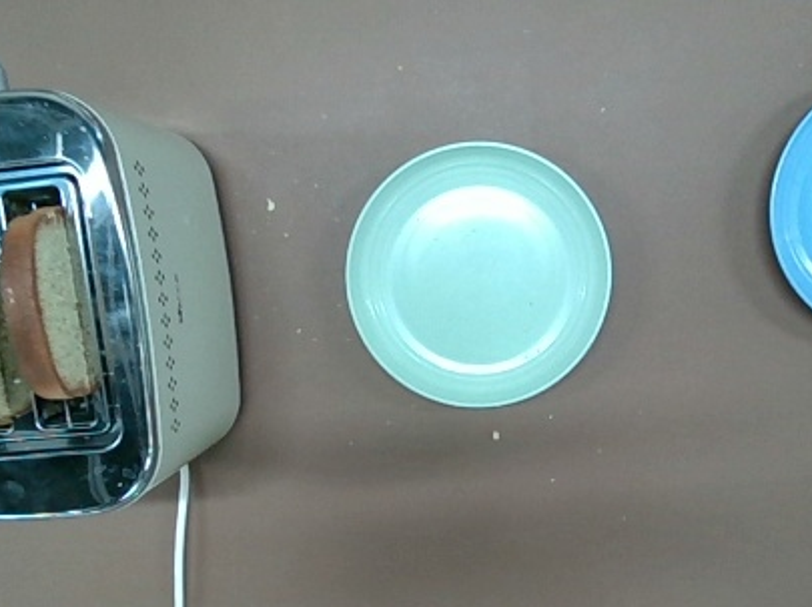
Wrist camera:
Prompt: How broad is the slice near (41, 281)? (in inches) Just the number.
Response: 1.7

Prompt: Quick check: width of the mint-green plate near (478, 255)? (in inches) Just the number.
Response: 7.8

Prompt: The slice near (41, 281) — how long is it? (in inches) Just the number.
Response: 4.0

